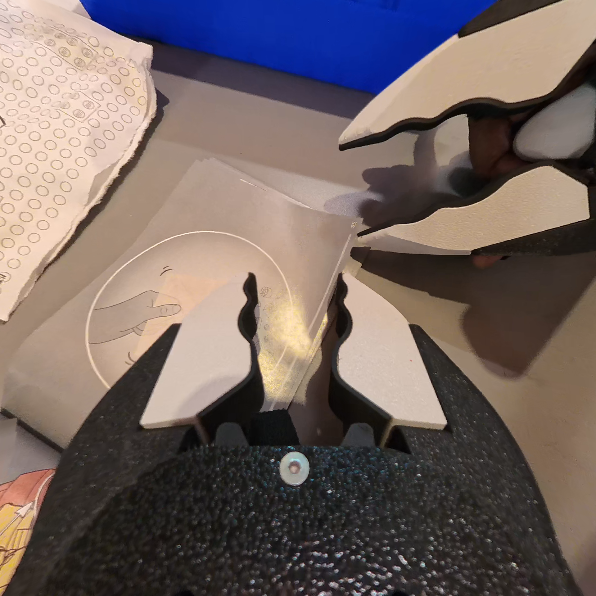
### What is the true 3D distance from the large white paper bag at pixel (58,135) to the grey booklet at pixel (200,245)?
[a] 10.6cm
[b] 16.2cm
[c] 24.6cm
[a]

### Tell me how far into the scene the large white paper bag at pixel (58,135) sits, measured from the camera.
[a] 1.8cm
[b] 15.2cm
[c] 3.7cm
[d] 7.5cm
[b]

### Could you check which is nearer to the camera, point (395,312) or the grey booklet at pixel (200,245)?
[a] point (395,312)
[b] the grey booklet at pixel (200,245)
[a]

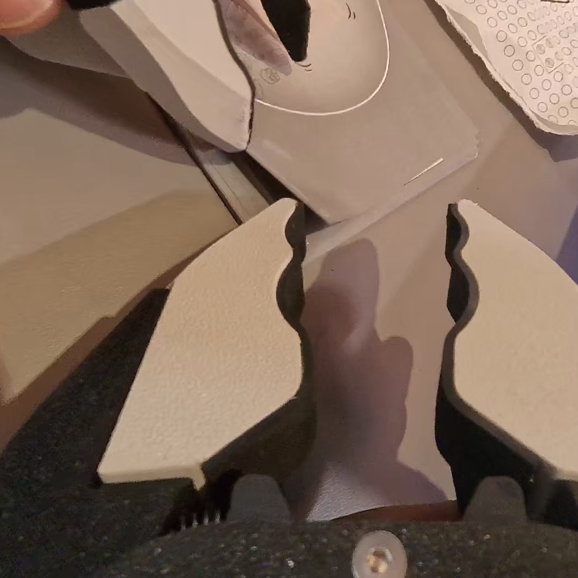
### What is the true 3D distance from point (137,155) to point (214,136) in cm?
2.8cm

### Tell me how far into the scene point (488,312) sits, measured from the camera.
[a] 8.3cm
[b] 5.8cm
[a]

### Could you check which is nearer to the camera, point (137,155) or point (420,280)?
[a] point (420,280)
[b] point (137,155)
[b]

